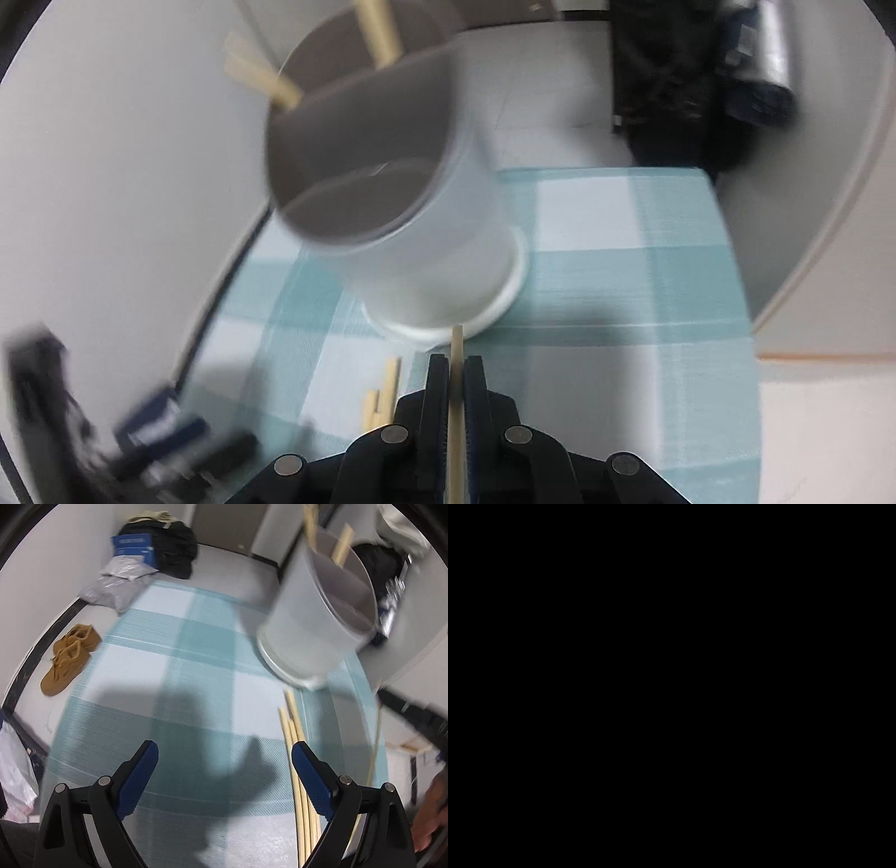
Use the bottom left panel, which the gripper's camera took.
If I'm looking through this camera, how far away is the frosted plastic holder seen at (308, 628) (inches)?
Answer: 5.7 inches
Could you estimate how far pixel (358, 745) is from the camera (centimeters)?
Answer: 19.0 centimeters
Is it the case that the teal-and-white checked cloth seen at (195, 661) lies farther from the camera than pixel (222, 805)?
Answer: yes
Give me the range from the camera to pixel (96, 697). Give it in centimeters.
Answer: 13.3 centimeters
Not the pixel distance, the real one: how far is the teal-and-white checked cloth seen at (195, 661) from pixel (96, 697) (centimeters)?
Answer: 10.8 centimeters
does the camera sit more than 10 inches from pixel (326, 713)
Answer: no
